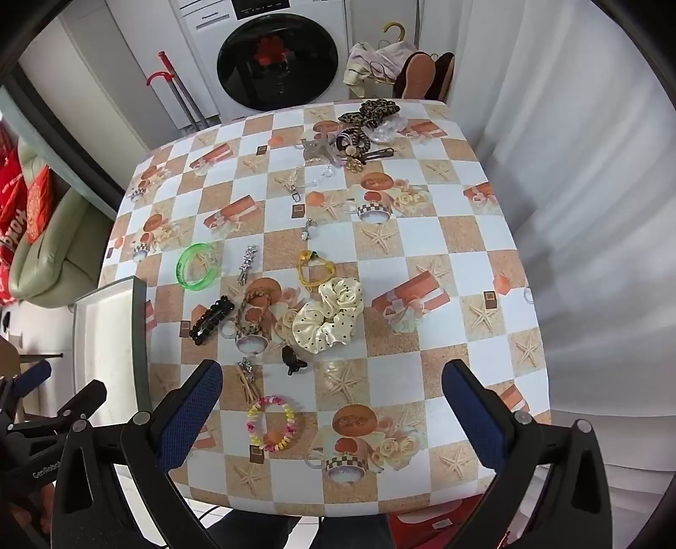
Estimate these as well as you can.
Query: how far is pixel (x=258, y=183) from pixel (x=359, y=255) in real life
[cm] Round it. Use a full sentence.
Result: The distance separating pixel (x=359, y=255) and pixel (x=258, y=183) is roughly 22 cm.
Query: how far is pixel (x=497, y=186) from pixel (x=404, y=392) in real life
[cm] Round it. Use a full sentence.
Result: The distance separating pixel (x=404, y=392) and pixel (x=497, y=186) is roughly 59 cm.
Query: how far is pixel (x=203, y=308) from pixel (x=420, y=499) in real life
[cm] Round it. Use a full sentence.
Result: The distance separating pixel (x=420, y=499) and pixel (x=203, y=308) is roughly 40 cm.
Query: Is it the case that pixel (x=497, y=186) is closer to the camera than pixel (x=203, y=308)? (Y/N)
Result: N.
